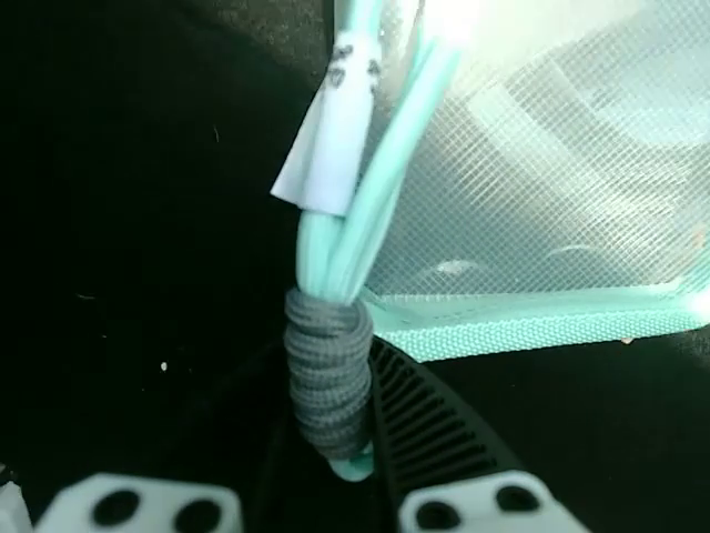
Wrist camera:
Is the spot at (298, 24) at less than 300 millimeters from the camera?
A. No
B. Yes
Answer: B
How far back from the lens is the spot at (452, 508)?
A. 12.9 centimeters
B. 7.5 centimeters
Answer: B
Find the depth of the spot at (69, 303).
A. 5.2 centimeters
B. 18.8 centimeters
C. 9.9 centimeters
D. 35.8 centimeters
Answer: B
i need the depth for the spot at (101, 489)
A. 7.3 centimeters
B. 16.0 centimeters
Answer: A
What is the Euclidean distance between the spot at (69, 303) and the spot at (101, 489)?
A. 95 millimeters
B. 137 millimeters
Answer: B
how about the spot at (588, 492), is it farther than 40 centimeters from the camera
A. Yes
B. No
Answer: B
